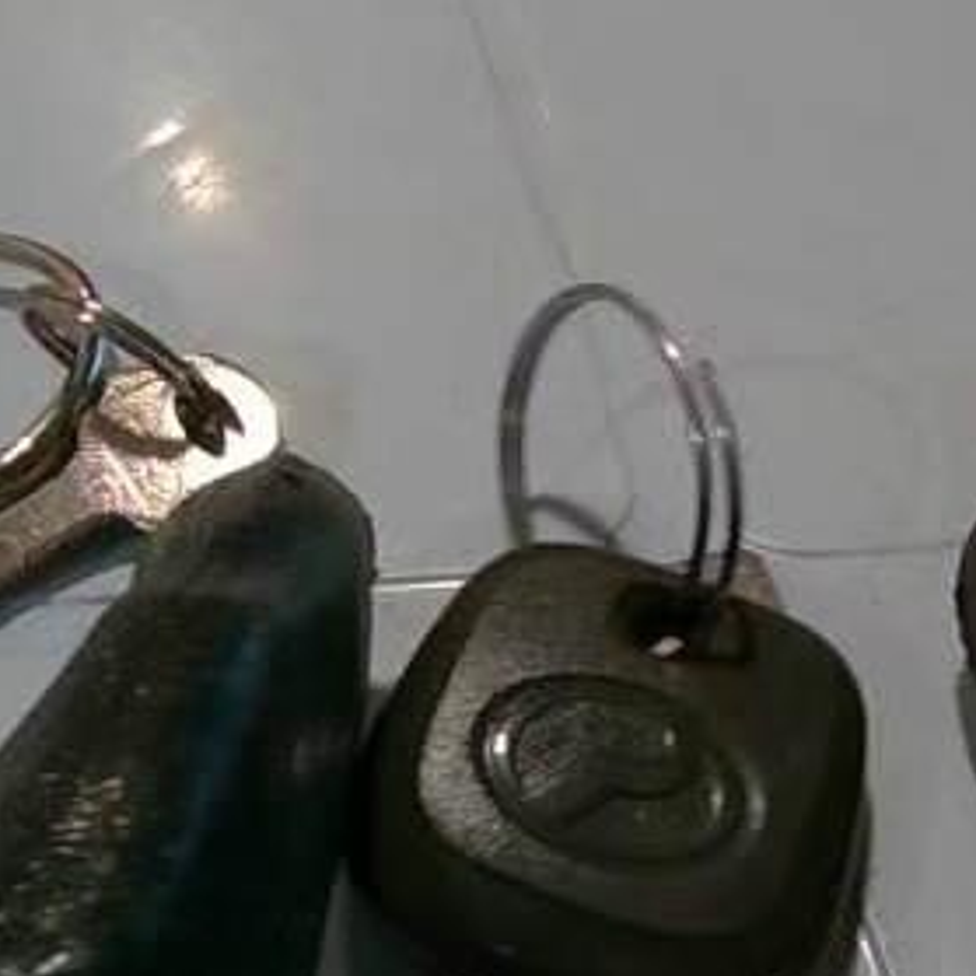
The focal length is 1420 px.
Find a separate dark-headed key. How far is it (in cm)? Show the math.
Position in the image: (610, 788)
Edges: (412, 938), (829, 944)
Span in pixels = sqrt((829 - 412)^2 + (944 - 938)^2) = 417 px
Real span: about 2.5 cm
Distance from the camera = focal length * real span / span in pixels = 1420 * 2.5 / 417 = 8.5 cm
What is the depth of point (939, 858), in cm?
10.2
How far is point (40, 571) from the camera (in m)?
0.122
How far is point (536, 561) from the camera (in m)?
0.108
